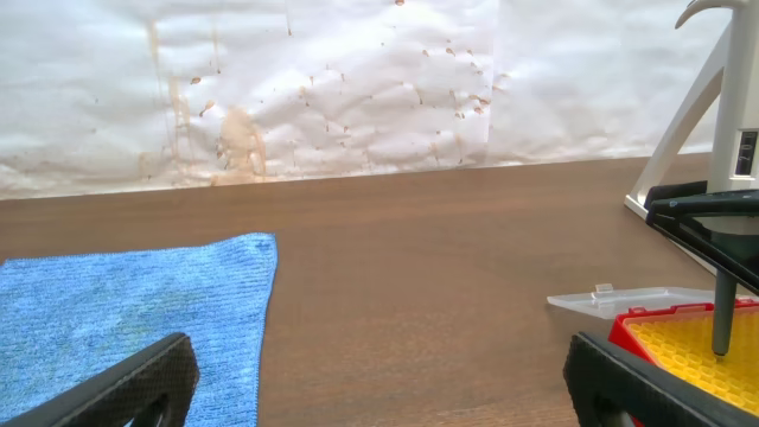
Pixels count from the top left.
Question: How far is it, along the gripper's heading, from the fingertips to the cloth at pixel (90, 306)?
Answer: Roughly 19.5 centimeters.

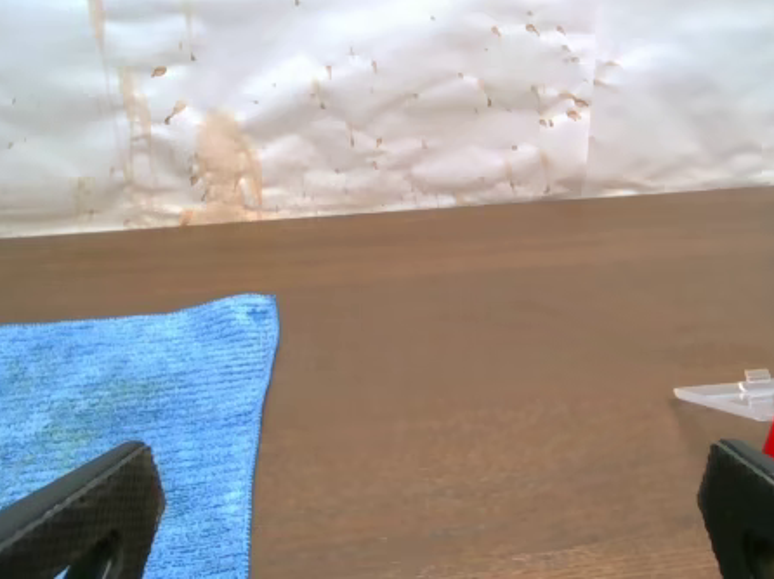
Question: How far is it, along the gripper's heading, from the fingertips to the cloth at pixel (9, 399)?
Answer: Roughly 19.7 centimeters.

